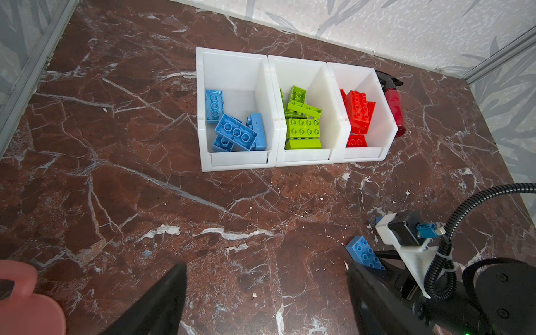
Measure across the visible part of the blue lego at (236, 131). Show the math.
Physical size ≈ 3.3 cm
Edges: (231, 141), (242, 123)
Size in the image = √((242 - 231)² + (141 - 123)²) = 21 px
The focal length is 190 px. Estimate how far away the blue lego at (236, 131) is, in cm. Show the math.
Depth = focal length · physical size / size in the image = 190 · 3.3 / 21 = 29.9 cm
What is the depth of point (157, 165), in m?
0.302
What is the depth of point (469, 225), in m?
0.434
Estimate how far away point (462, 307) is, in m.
0.207
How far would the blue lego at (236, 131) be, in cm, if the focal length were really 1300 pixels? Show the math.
Depth = focal length · physical size / size in the image = 1300 · 3.3 / 21 = 204.3 cm
